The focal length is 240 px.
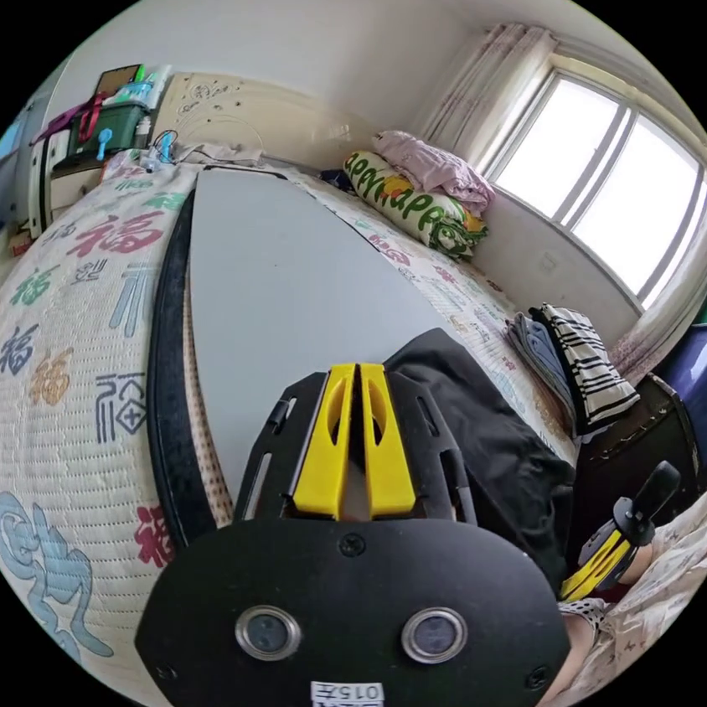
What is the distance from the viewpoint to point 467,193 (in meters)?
1.152

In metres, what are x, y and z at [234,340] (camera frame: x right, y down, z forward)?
(-0.136, -0.015, 0.249)

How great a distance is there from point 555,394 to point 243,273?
84.2 centimetres

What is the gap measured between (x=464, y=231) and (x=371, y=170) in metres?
0.761

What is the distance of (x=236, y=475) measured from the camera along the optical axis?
0.160 meters

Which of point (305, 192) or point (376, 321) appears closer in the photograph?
point (376, 321)

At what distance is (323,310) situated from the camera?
353mm

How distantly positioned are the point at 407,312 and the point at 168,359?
1.330ft

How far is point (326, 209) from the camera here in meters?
0.793

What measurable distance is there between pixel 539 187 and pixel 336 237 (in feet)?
5.934

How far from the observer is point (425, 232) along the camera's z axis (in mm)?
1180

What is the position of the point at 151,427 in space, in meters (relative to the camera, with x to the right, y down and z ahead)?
(-0.177, 0.063, 0.154)

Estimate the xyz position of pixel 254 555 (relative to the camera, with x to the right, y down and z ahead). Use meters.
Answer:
(-0.024, 0.048, 0.040)

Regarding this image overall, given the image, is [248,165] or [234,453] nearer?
[234,453]

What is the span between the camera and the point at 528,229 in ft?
3.815

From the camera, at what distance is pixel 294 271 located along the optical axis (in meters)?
0.398

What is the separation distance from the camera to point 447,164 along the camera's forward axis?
1034 millimetres

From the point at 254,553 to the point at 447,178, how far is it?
60.57 inches

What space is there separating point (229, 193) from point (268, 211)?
196 millimetres

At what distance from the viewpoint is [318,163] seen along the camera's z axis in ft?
5.243

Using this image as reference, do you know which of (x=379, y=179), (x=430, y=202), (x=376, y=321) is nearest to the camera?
(x=376, y=321)

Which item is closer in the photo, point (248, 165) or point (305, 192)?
point (305, 192)

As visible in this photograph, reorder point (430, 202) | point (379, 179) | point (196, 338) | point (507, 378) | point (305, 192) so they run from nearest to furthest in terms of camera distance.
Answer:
point (196, 338) → point (507, 378) → point (305, 192) → point (430, 202) → point (379, 179)
